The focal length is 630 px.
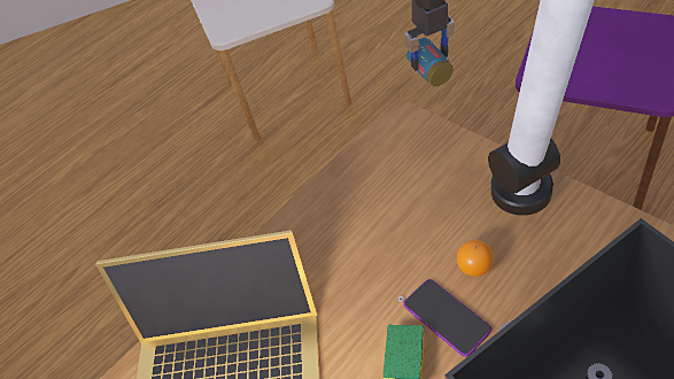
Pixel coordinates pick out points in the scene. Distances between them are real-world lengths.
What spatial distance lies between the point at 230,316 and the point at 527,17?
2053mm

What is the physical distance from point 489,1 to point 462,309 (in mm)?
2018

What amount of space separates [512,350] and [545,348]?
0.417ft

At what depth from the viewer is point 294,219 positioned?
130.5cm

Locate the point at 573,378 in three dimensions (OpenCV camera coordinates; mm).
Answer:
(380, 304, 994)

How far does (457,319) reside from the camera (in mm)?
1090

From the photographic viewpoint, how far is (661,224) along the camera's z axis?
1.15 m

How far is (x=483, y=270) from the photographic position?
3.644 ft

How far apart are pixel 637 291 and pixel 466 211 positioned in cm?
35.5

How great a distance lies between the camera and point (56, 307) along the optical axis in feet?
6.95

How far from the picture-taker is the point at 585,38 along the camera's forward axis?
182.6 cm

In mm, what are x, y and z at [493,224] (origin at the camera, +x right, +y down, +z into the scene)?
(303, 68, 1212)

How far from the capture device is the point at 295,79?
104.16 inches

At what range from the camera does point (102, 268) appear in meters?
1.06

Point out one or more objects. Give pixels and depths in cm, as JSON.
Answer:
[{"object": "phone", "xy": [448, 317], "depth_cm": 109.6}, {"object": "gear", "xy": [602, 372], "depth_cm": 97.9}, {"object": "jar", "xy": [432, 63], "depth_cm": 129.4}]
